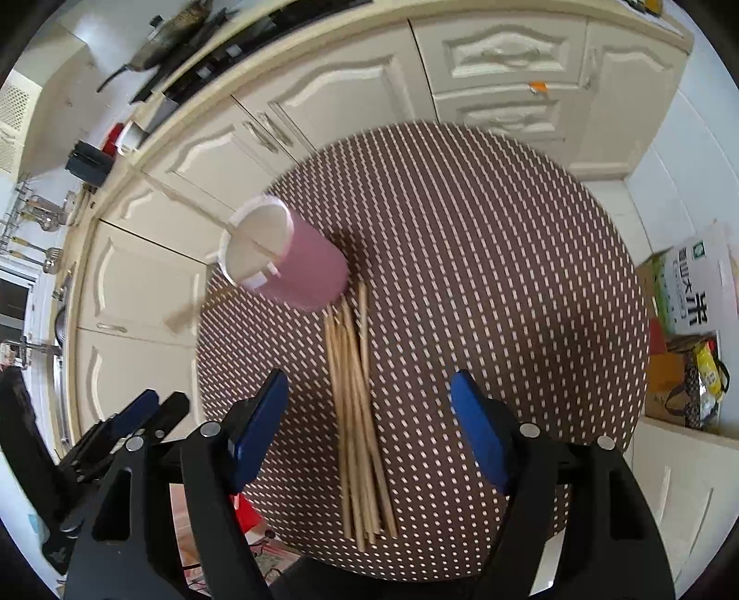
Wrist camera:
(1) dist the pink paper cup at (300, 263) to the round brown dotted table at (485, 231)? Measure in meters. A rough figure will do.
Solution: approximately 0.18 metres
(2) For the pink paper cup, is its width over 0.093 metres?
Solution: no
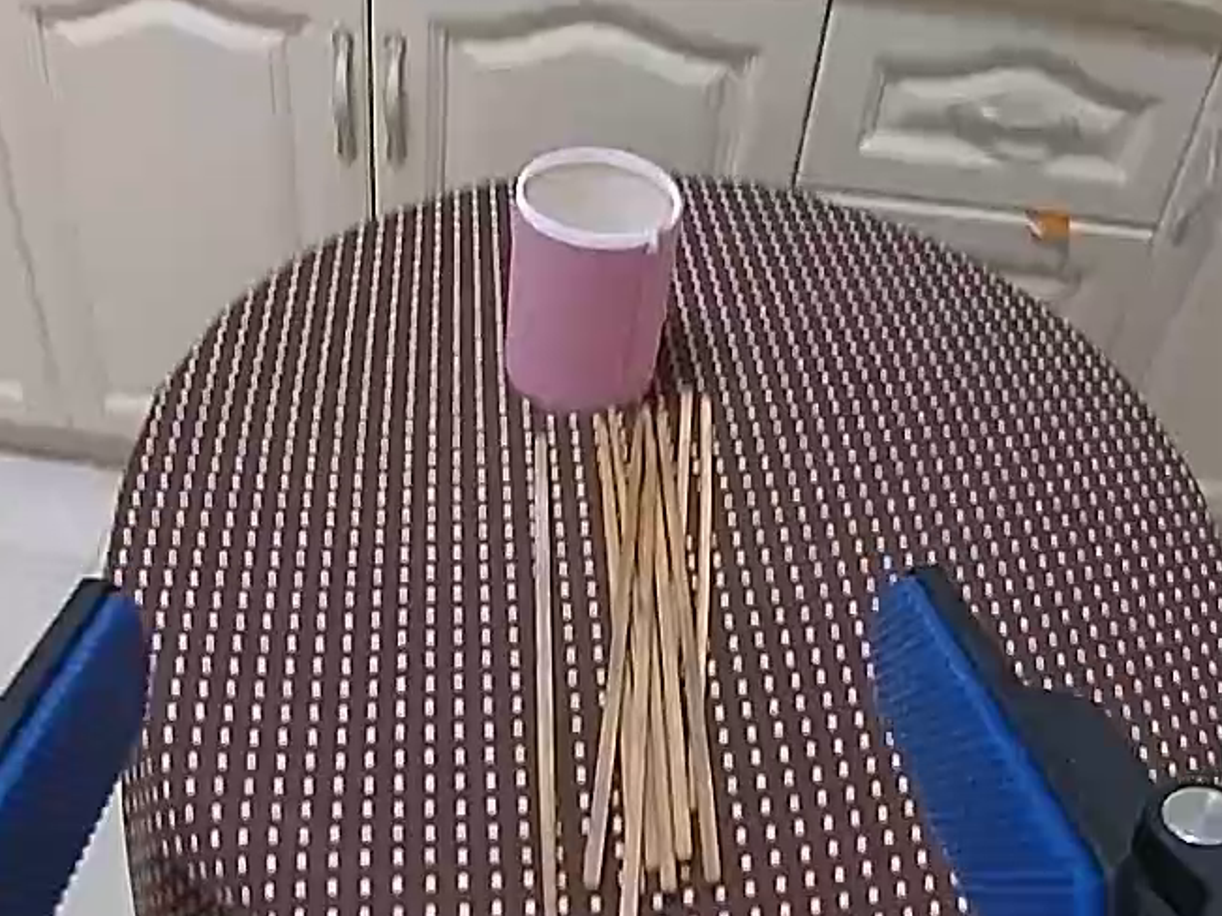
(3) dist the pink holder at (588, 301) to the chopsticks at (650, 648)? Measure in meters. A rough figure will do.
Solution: approximately 0.17 metres
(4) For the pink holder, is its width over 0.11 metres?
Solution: no
